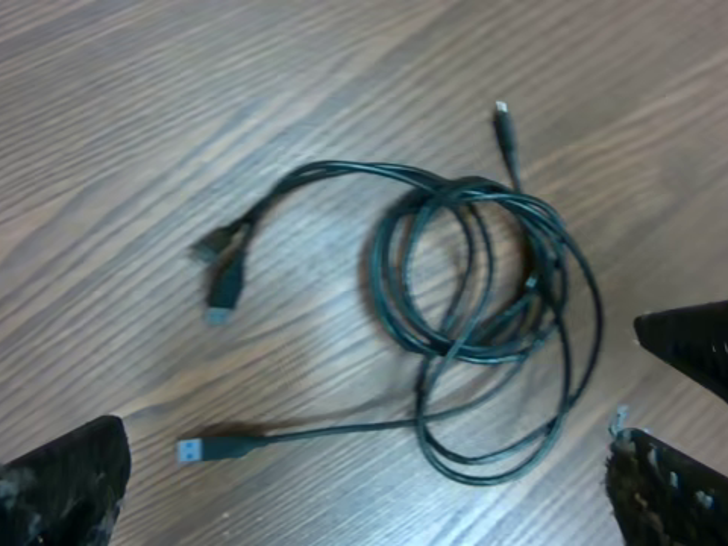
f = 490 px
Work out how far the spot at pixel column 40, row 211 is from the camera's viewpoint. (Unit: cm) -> ~28.0 centimeters
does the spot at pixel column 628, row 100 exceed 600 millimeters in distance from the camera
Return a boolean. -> false
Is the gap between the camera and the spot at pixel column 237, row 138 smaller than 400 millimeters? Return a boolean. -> true
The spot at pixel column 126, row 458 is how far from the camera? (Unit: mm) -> ~97 millimeters
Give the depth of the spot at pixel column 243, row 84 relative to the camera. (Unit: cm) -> ~30.0 centimeters
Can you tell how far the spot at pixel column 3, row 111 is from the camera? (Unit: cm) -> ~28.0 centimeters
